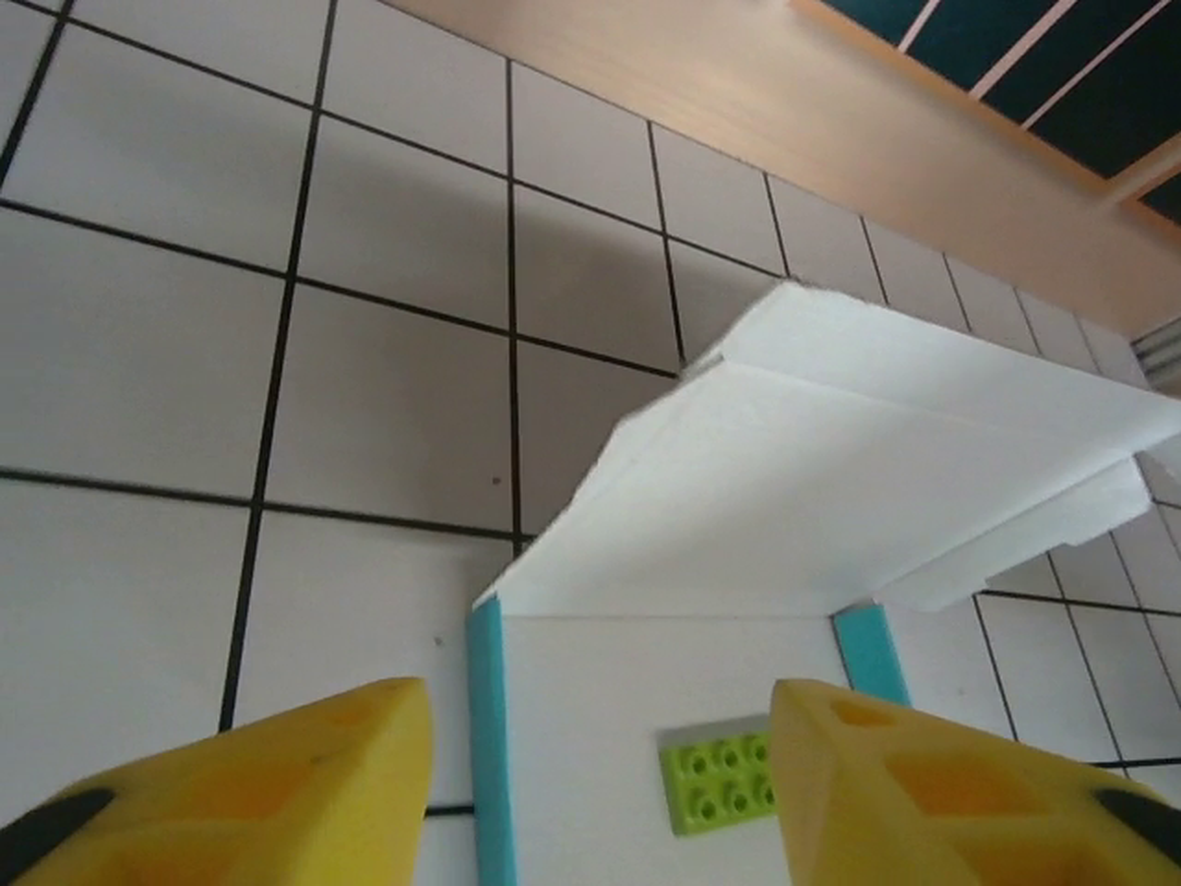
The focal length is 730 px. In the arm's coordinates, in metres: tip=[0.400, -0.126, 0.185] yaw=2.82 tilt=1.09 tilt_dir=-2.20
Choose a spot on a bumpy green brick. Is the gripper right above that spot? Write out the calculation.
Bumpy green brick: pixel (720, 776)
Going straight down, the gripper lands at: (306, 807)
Offset right in the picture ≈ 0.153 m
Offset up in the picture ≈ 0.017 m
Picture right, in the arm's axes = (cos(yaw), sin(yaw)) = (cos(2.82), sin(2.82)) = (-0.949, 0.316)
Picture up, in the arm's axes = (-sin(yaw), cos(yaw)) = (-0.316, -0.949)
Move = offset right × picture right + offset up × picture up = 0.153 × (-0.949, 0.316) + 0.017 × (-0.316, -0.949) = (-0.151, 0.032) m
New position = tip + move = (0.400, -0.126) + (-0.151, 0.032) = (0.249, -0.094) m
Distance to move = √((-0.151)² + 0.032²) = 0.154 m
Lined up (within 0.02 m)? 0.154 ≥ 0.02, so no
